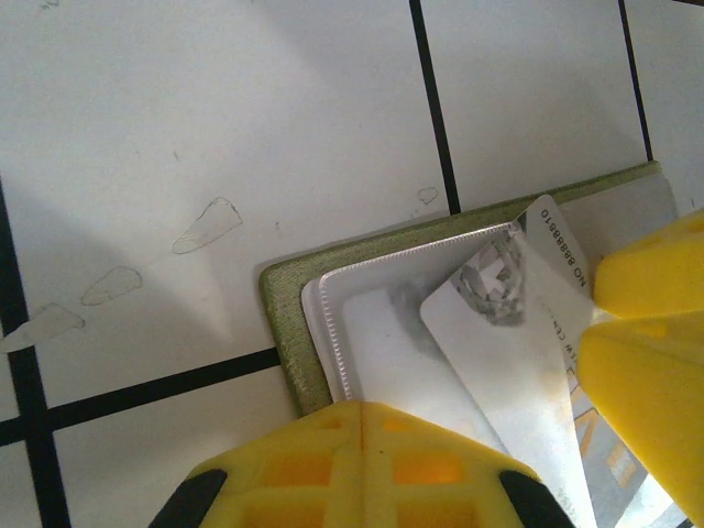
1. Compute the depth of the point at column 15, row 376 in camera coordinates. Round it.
7 centimetres, roughly.
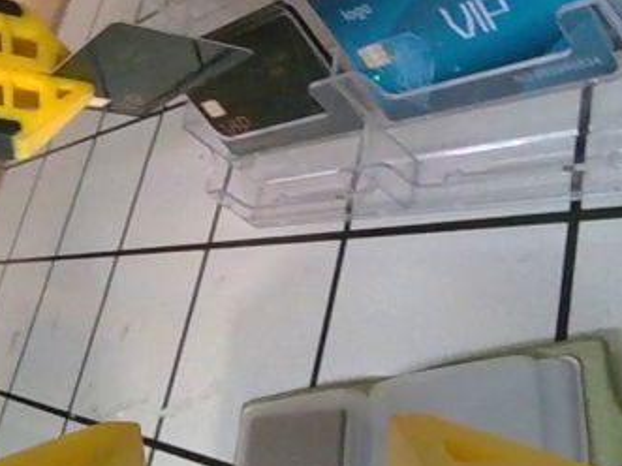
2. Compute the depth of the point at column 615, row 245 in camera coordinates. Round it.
22 centimetres, roughly.
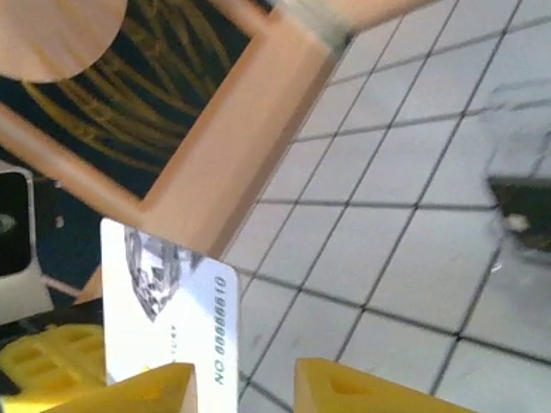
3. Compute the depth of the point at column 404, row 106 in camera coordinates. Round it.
61 centimetres, roughly.
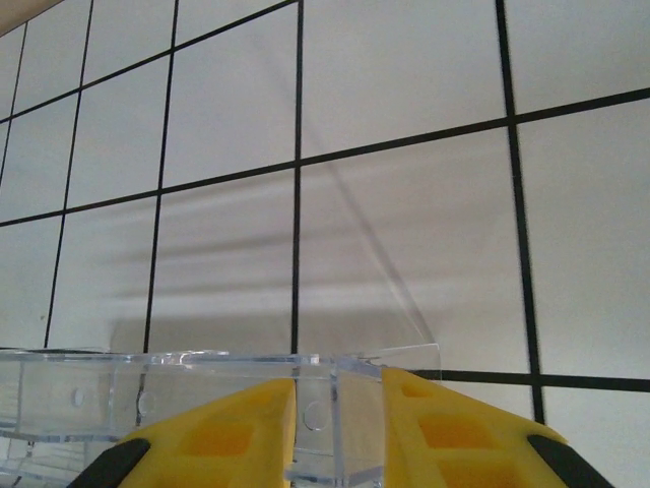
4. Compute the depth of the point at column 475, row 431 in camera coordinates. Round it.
7 centimetres, roughly.
